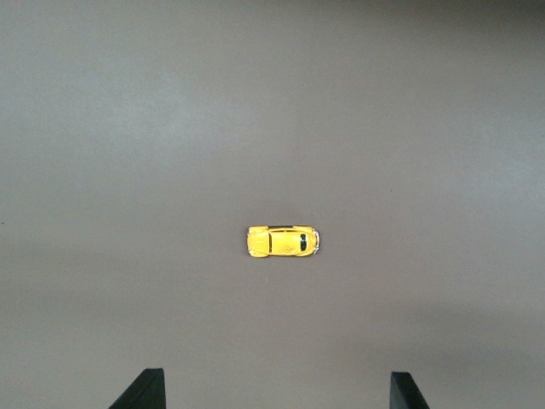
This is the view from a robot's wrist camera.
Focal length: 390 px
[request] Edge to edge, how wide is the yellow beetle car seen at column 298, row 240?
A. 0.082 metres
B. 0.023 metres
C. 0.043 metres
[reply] C
